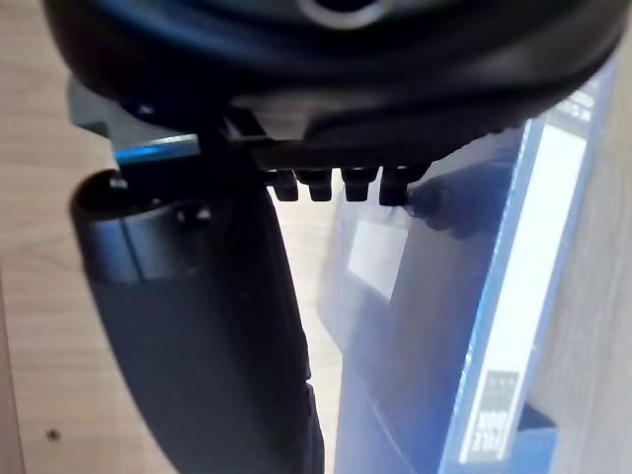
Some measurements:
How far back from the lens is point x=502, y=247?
7.9 cm
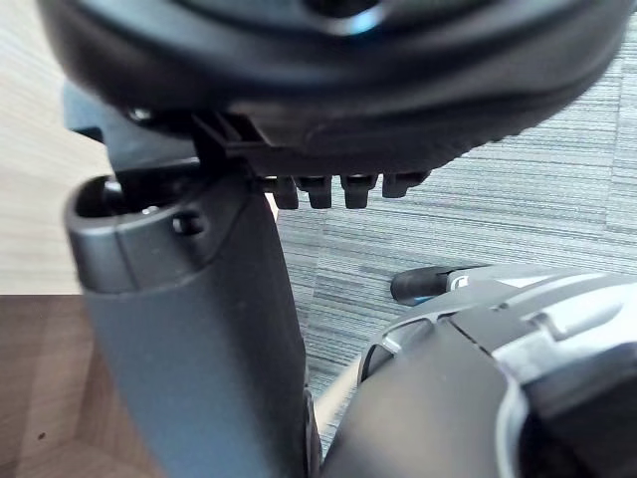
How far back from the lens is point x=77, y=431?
64.5 cm
